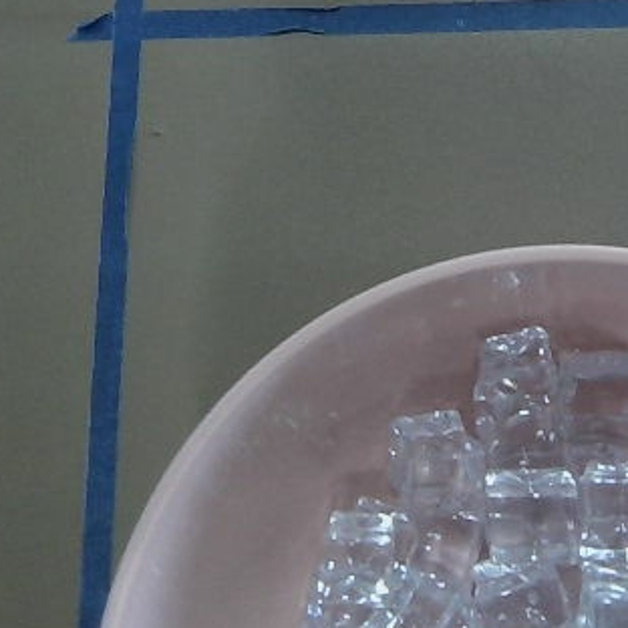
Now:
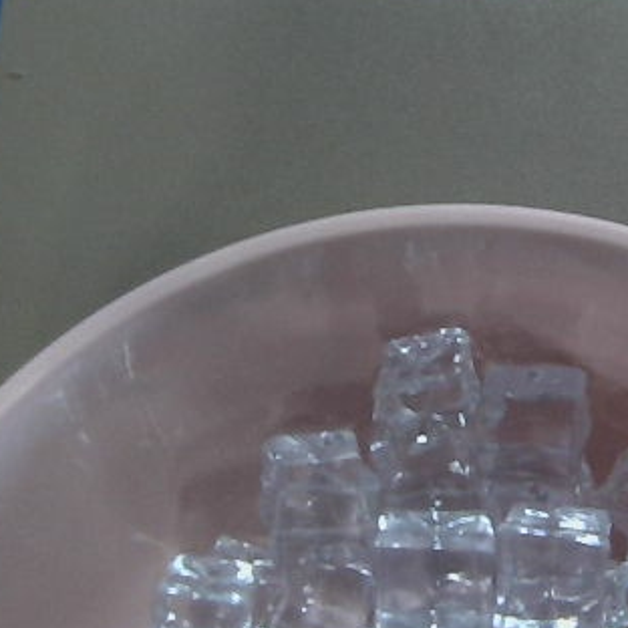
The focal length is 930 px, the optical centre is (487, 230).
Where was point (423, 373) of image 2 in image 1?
[513, 364]
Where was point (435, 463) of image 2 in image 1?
[526, 433]
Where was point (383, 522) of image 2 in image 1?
[489, 479]
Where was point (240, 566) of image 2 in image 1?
[382, 518]
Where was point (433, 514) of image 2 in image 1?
[525, 471]
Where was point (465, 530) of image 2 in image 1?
[553, 482]
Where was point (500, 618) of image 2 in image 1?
[584, 549]
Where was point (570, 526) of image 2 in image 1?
out of view
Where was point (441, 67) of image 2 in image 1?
[504, 107]
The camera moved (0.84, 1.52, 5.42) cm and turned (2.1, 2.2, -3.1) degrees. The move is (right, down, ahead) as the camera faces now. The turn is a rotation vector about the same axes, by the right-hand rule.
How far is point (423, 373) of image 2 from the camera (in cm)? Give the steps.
In image 1: (513, 364)
Lens distortion: small
Corrected for the turn = (513, 364) rotated by (-2.1, -2.2, 3.1) degrees = (469, 399)
Disparity in x = 469 - 423 = 46 px
Pixels from centre = 469 - 487 = -18 px
Depth = (focal length * move right - pixels from centre * move ahead) / disparity = (930 * 0.84 - (-18) * 5.42) / 46 = (781.2 - (-97.56)) / 46 = 878.76 / 46 = 19.1 cm
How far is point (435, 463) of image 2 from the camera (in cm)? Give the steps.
In image 1: (526, 433)
Lens distortion: small
Corrected for the turn = (526, 433) rotated by (-2.1, -2.2, 3.1) degrees = (478, 470)
Disparity in x = 478 - 435 = 43 px
Pixels from centre = 478 - 487 = -9 px
Depth = (focal length * move right - pixels from centre * move ahead) / disparity = (930 * 0.84 - (-9) * 5.42) / 43 = (781.2 - (-48.78)) / 43 = 829.98 / 43 = 19.3 cm
